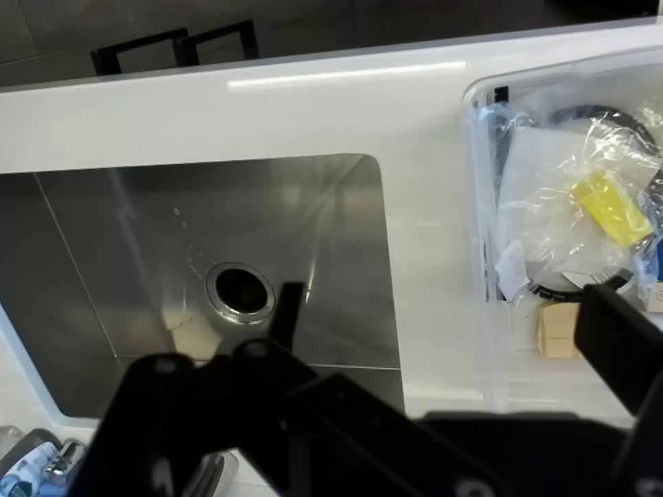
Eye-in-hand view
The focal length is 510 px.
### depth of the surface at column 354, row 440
80 mm

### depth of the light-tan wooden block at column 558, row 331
509 mm

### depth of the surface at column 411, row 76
420 mm

